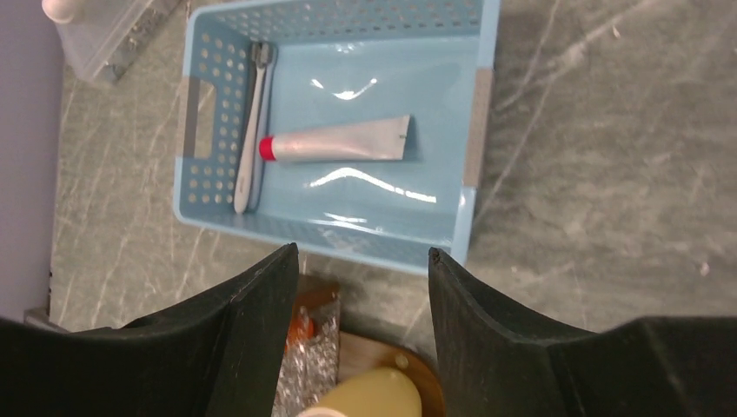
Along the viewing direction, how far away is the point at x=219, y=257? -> ~18.4 in.
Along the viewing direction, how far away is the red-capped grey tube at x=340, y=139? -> ~14.5 in.
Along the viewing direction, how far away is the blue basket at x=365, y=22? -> ~13.3 in.
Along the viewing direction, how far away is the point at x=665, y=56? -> ~10.9 in.
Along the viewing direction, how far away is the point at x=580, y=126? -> ~11.8 in.
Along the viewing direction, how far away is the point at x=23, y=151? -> ~24.6 in.
